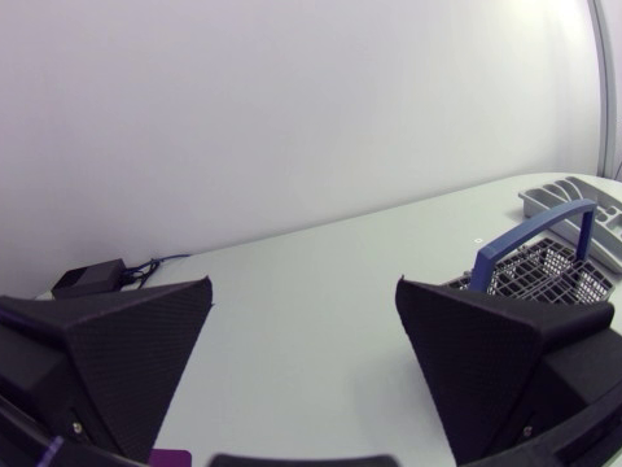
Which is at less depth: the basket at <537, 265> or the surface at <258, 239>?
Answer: the basket at <537, 265>
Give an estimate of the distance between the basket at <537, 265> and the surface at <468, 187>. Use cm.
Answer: 61.1 cm
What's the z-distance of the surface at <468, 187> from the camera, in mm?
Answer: 842 mm
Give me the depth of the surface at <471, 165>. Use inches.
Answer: 31.8 in
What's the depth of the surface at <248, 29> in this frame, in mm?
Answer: 554 mm
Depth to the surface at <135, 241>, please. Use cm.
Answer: 73.5 cm
